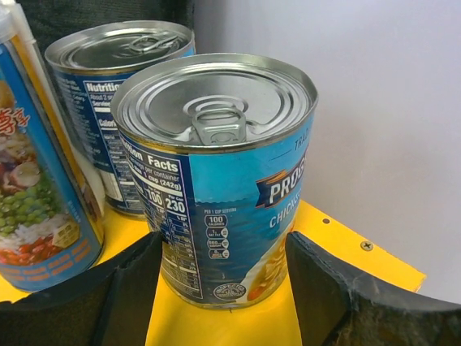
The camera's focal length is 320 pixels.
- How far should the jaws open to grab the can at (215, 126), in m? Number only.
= 0.072
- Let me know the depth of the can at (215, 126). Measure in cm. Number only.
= 11.2
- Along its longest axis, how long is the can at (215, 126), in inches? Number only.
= 5.0
